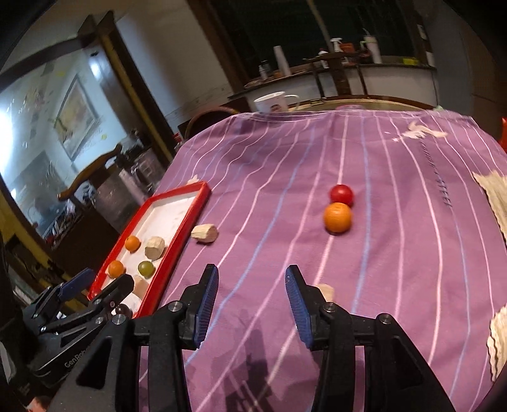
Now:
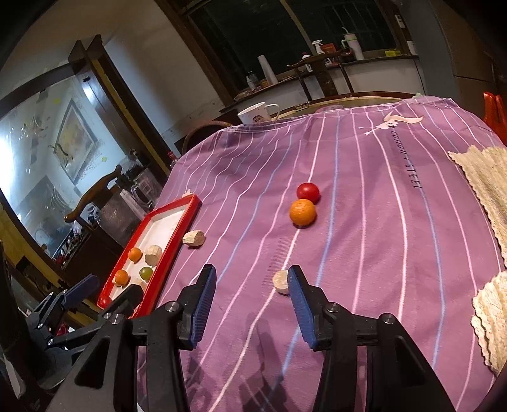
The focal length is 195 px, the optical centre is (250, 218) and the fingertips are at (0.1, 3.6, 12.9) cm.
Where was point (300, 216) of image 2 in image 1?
[337, 222]
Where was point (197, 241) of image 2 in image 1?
[209, 237]
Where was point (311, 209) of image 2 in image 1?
[348, 215]
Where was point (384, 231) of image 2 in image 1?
[421, 248]
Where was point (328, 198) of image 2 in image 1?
[363, 205]
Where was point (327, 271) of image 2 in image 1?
[367, 287]
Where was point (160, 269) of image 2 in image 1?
[164, 266]
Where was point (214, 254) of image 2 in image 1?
[230, 254]
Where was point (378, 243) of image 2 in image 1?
[416, 260]
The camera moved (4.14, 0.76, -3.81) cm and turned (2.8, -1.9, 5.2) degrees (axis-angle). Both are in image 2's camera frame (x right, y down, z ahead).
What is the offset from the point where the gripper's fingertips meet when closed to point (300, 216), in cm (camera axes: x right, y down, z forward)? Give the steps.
Match in image 1: (337, 222)
Lens distortion: too large to triangulate
Depth by eye ≈ 23.3 cm
Right of the camera = (x - centre x) × depth / focal length = (300 - 250) × 23.3 / 195 = 6.0 cm
Down from the camera = (y - centre y) × depth / focal length = (216 - 218) × 23.3 / 195 = -0.2 cm
From the fingertips = (right, down, depth) - fingertips = (6.0, -0.2, 23.3) - (0.1, 3.6, 12.9) = (5.9, -3.8, 10.4) cm
Would the fingertips close on that exact spot? no
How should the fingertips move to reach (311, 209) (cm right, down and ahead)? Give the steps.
Match in image 1: (348, 215)
Lens distortion: too large to triangulate
Depth by eye ≈ 23.3 cm
Right of the camera ≈ 7.4 cm
Down from the camera ≈ -1.2 cm
From the fingertips = (right, down, depth) - fingertips = (7.4, -1.2, 23.3) - (0.1, 3.6, 12.9) = (7.3, -4.8, 10.4) cm
Would the fingertips close on that exact spot? no
